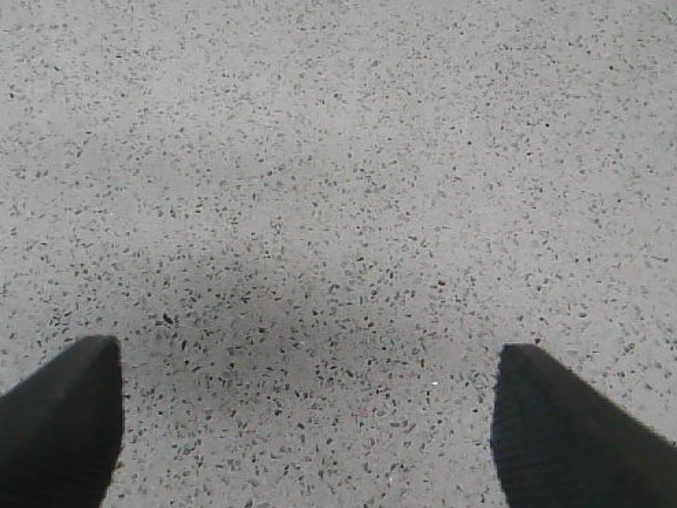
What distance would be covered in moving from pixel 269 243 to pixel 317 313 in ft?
0.128

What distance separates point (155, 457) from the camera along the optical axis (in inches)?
10.35

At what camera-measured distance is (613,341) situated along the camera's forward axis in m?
0.293

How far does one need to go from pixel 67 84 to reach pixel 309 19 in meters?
0.128

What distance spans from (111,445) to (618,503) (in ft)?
0.248

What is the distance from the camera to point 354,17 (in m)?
0.357

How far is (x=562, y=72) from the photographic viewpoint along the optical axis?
35.0 cm

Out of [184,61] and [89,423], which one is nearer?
[89,423]

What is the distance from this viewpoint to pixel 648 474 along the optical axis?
79mm

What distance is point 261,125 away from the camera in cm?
32.6

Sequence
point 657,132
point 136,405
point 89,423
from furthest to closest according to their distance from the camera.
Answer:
1. point 657,132
2. point 136,405
3. point 89,423

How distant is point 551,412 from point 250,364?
0.637 feet

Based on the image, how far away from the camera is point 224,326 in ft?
0.935

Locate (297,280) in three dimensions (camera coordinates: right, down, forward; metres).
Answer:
(-0.018, 0.012, 0.295)

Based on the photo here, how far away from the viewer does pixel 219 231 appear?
302mm

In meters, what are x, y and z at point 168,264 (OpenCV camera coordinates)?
(-0.075, 0.005, 0.295)

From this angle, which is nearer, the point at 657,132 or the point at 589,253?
the point at 589,253

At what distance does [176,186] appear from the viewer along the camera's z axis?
31.0 centimetres

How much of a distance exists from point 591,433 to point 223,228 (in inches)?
9.20

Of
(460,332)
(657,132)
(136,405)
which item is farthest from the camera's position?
(657,132)

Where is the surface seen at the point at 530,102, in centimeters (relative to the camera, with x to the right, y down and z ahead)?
(9.6, -7.6, 34.1)

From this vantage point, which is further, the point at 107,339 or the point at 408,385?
the point at 408,385
